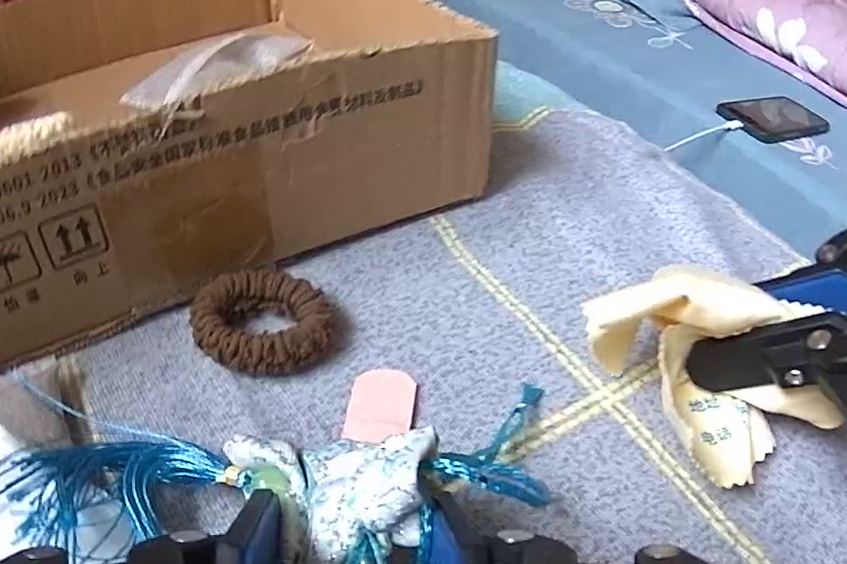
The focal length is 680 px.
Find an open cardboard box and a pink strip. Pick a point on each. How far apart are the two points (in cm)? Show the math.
Open cardboard box: at (180, 191), depth: about 21.2 cm
Pink strip: at (383, 404), depth: about 21.2 cm
Offset in the image plane: about 9.5 cm
Depth offset = 21.2 - 21.2 = 0.0 cm
Total distance = sqrt(offset in the image plane^2 + depth offset^2) = sqrt(9.5^2 + 0.0^2) = 9.5 cm
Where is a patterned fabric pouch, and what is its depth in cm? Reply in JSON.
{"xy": [362, 491], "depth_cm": 14.3}
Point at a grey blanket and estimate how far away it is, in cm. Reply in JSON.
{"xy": [543, 300], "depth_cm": 24.8}
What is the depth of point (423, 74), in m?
0.23
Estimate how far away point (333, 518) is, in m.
0.14
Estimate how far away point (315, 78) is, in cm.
20.7
